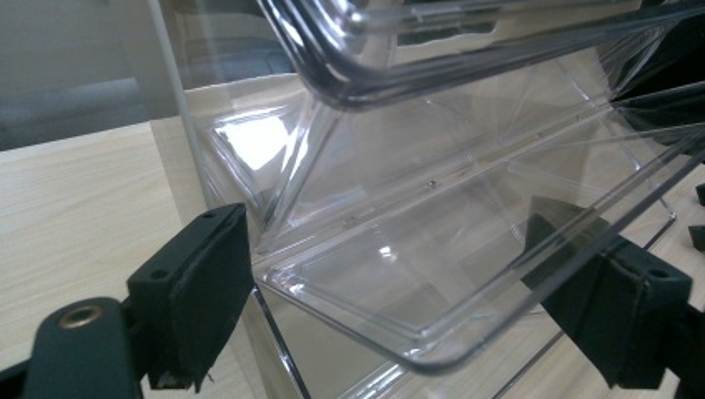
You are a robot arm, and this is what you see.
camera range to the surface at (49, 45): 115 cm
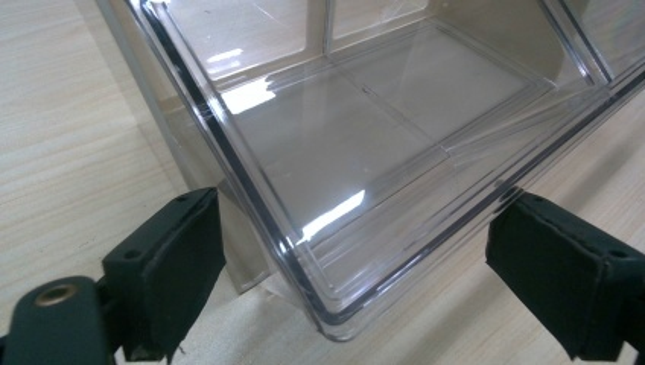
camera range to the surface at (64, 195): 16 cm
